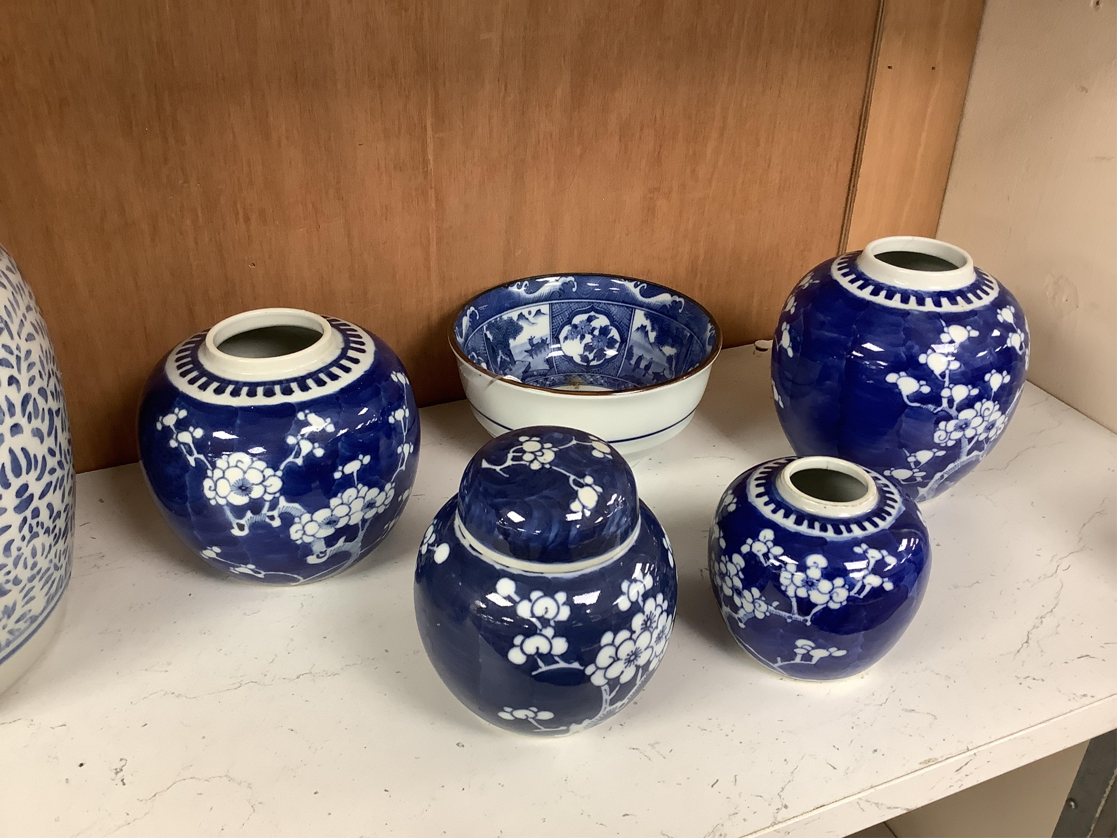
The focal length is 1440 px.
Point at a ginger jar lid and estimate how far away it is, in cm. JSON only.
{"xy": [550, 498], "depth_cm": 65.5}
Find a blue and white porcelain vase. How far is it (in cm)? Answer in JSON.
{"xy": [546, 584], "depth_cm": 65.9}
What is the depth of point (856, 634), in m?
0.710
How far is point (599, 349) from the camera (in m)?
0.958
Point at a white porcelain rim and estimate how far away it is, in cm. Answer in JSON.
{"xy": [275, 362], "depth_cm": 74.1}
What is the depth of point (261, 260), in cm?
86.5
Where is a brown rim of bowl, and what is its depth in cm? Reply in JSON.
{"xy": [590, 392], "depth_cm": 81.4}
